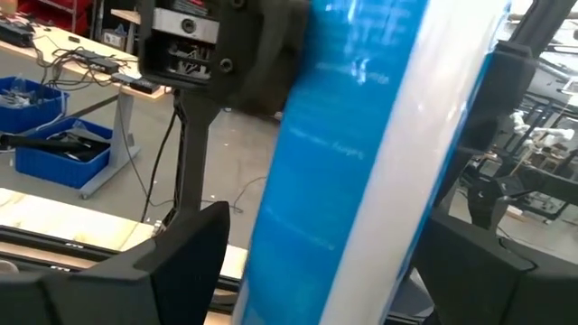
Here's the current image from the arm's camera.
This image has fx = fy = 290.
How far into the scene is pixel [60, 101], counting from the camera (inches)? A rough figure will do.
90 in.

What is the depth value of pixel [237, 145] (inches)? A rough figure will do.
135 in, roughly.

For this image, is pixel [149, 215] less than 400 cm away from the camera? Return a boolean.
true

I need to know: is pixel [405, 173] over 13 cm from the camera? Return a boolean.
false

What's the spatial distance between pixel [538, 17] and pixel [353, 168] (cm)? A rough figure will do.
44 cm

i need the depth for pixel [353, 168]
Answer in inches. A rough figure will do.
Somewhere near 3 in.

